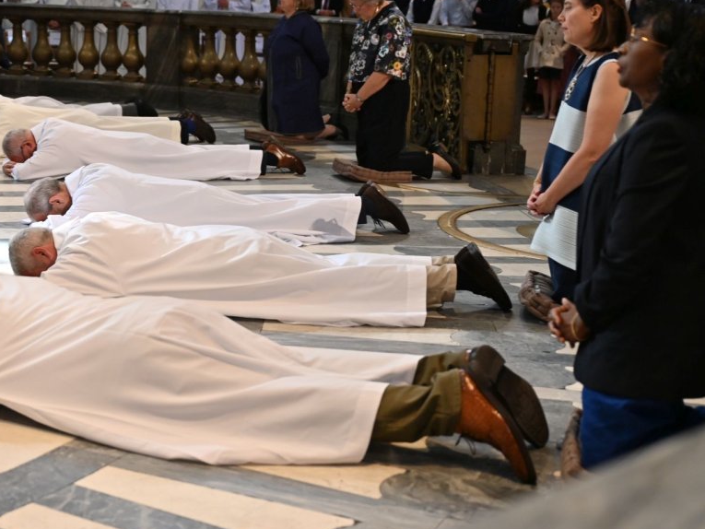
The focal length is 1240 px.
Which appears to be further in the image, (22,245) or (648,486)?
(22,245)

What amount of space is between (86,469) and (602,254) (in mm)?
1793

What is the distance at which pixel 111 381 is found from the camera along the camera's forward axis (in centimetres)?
423

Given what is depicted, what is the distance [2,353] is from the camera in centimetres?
438

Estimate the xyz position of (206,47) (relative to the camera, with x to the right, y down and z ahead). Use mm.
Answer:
(-1751, -2612, 14775)

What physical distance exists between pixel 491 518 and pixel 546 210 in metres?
5.16

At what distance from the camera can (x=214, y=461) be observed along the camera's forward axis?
13.4 feet

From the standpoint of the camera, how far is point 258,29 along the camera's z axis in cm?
1404

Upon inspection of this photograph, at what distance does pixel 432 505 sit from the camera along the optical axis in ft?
12.6

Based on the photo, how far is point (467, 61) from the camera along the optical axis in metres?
10.6

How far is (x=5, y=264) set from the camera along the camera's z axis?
7019 mm

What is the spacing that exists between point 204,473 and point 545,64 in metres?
12.6

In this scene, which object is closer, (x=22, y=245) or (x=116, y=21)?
(x=22, y=245)

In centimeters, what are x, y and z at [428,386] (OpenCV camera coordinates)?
(26, 41, 421)

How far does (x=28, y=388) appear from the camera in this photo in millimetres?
4333

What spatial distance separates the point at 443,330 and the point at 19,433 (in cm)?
225

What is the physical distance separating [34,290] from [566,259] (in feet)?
7.69

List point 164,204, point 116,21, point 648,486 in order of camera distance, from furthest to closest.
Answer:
point 116,21, point 164,204, point 648,486

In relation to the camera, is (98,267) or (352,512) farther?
(98,267)

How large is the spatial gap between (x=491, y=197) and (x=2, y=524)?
6674 mm

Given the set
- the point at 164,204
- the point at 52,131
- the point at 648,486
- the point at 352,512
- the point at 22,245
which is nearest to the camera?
the point at 648,486

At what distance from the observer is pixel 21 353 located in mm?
4360

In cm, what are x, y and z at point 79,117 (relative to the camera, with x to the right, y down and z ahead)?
(-234, -126, 1048)
